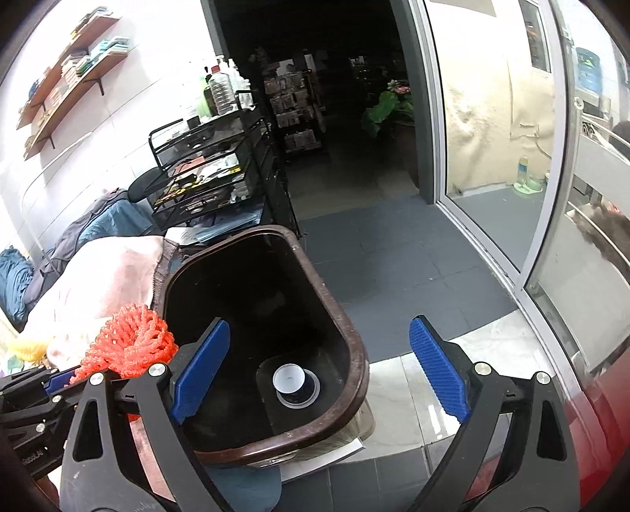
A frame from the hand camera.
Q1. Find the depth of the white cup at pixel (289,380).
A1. The camera is separated from the white cup at pixel (289,380) by 15.9in.

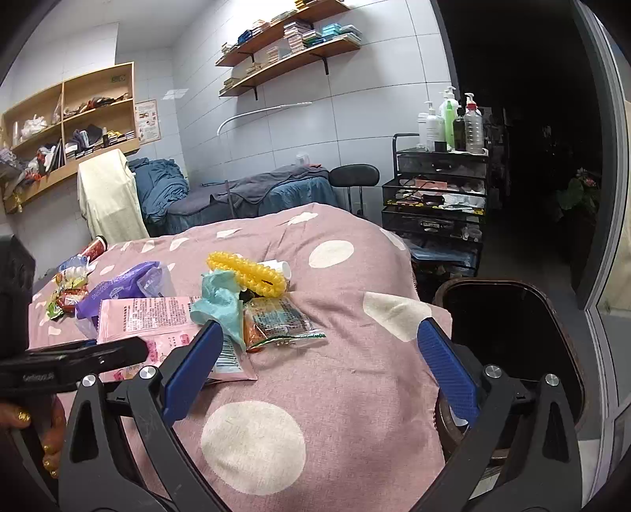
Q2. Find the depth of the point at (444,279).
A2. The camera is separated from the point at (444,279) by 27.6in.

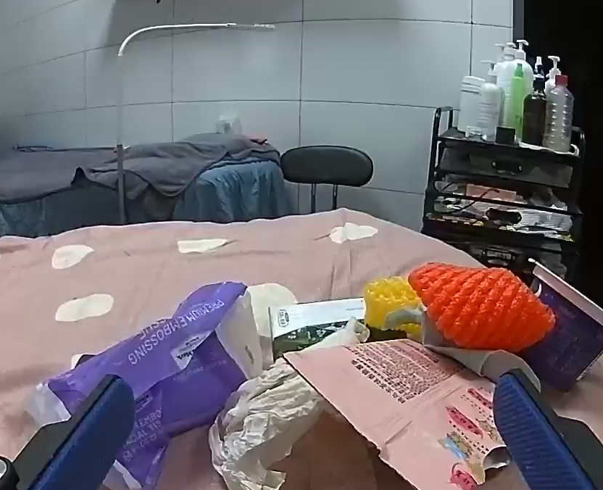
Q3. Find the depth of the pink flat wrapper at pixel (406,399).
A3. The camera is separated from the pink flat wrapper at pixel (406,399) by 7.0in.

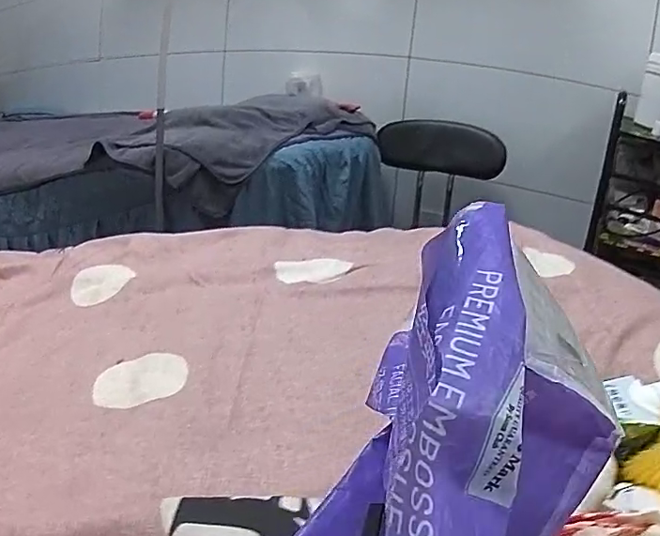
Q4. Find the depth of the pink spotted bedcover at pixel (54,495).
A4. The camera is separated from the pink spotted bedcover at pixel (54,495) by 10.6in.

